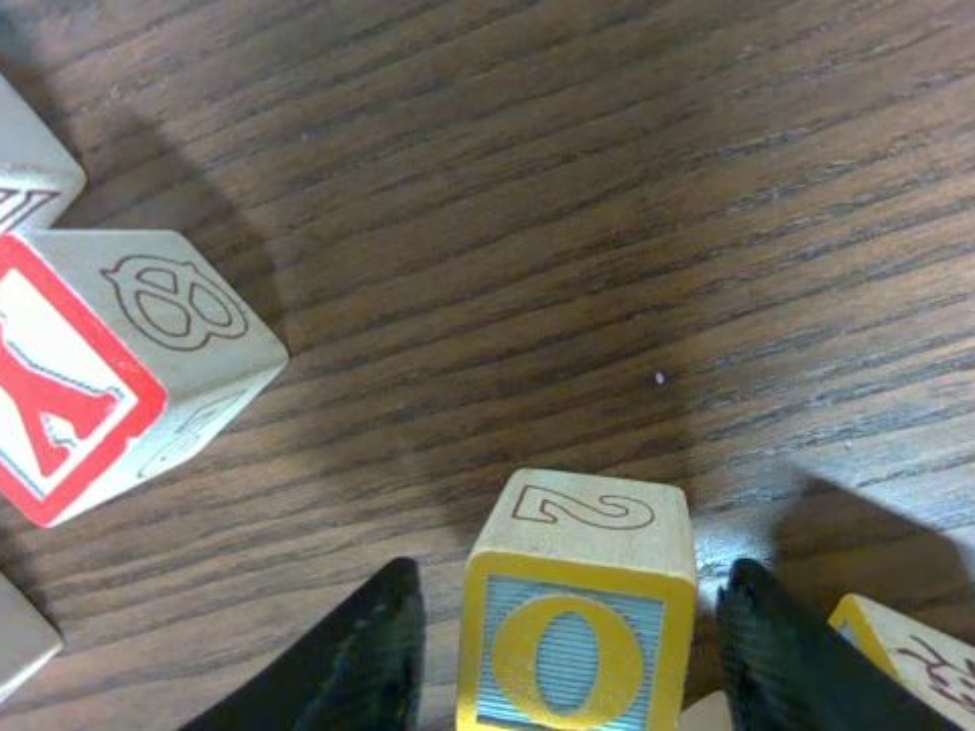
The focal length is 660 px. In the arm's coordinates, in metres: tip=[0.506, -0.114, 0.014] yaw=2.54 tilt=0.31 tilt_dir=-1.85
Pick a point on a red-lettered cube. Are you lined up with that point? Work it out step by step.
Red-lettered cube: at (33, 376)
Where the gripper would land: (558, 599)
Gap right in the picture: about -0.067 m
Gap up in the picture: about 0.034 m
Picture right, in the arm's axes = (cos(yaw), sin(yaw)) = (cos(2.54), sin(2.54)) = (-0.824, 0.566)
Picture up, in the arm's axes = (-sin(yaw), cos(yaw)) = (-0.566, -0.824)
Move = gap right * picture right + gap up * picture up = -0.067 * (-0.824, 0.566) + 0.034 * (-0.566, -0.824) = (0.036, -0.066) m
Target = tip + move = (0.506, -0.114) + (0.036, -0.066) = (0.542, -0.180) m
Length of the move = sqrt(0.036^2 + (-0.066)^2) = 0.075 m
Lined up (within 0.02 m)? 0.075 >= 0.02, so no
